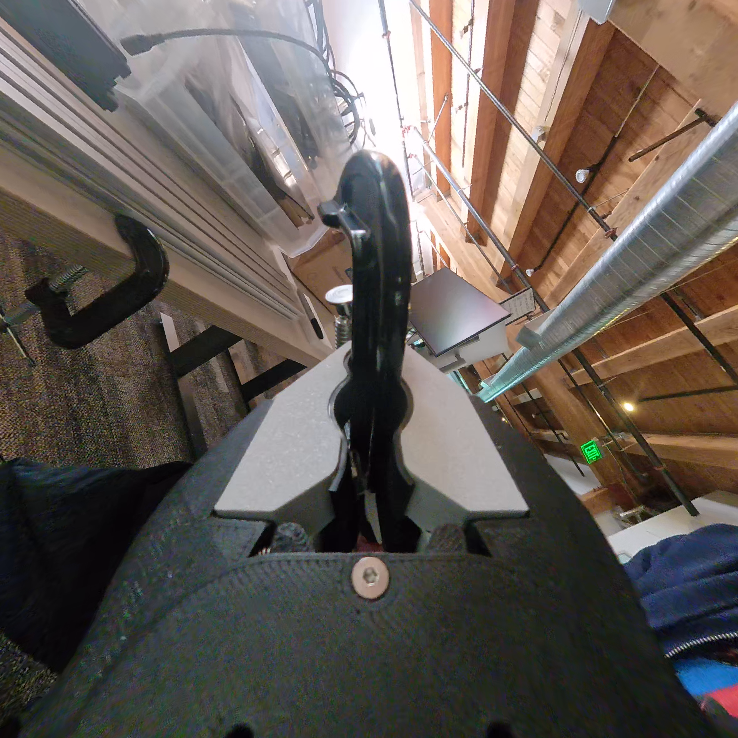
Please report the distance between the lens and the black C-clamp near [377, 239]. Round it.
3 inches
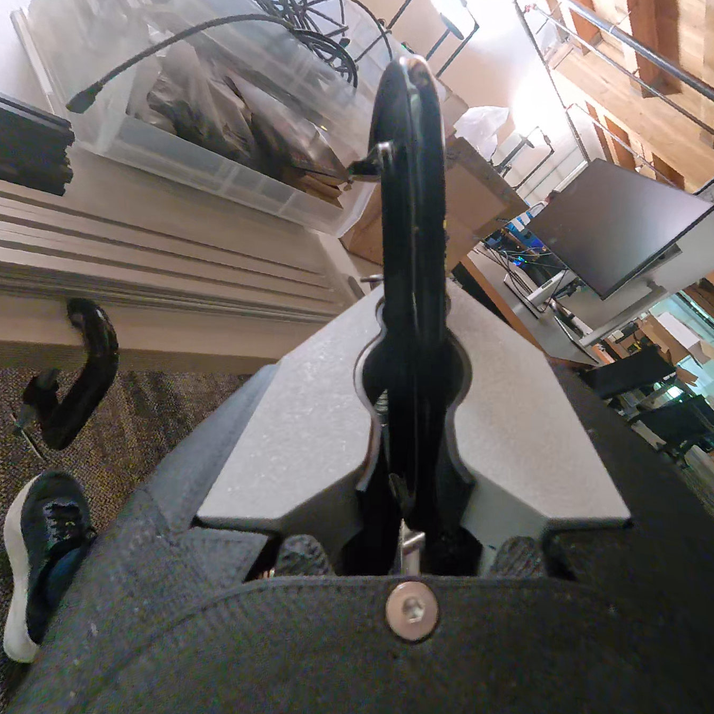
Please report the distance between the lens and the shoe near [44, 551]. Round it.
31 inches
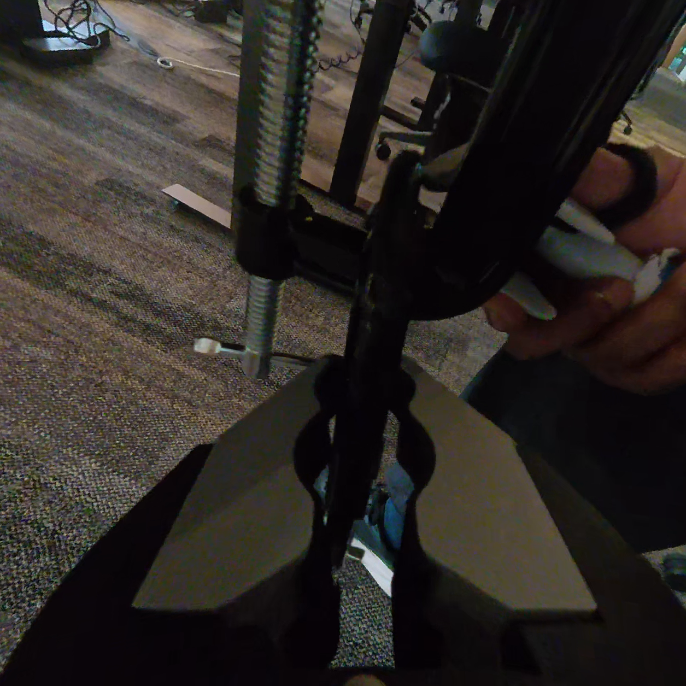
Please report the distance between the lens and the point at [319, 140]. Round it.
73 inches
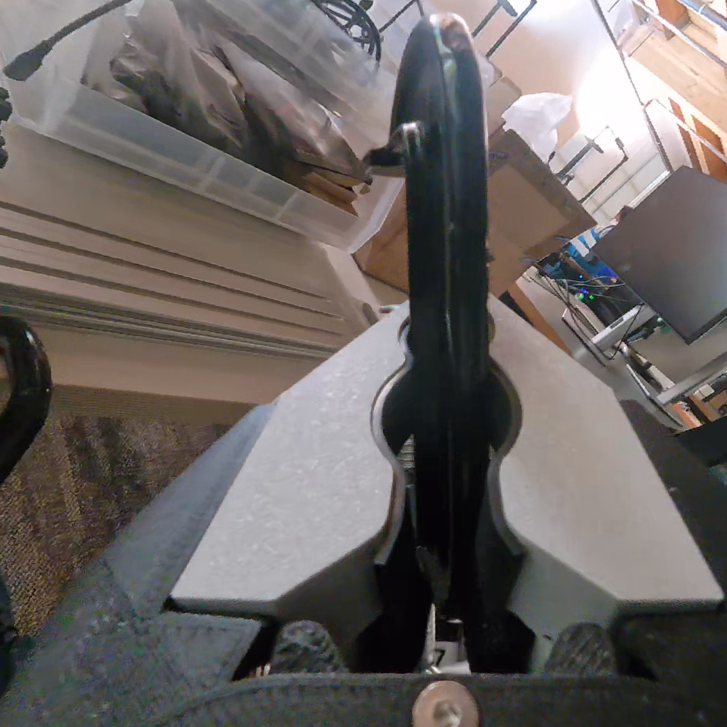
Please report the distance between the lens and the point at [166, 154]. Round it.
22 inches
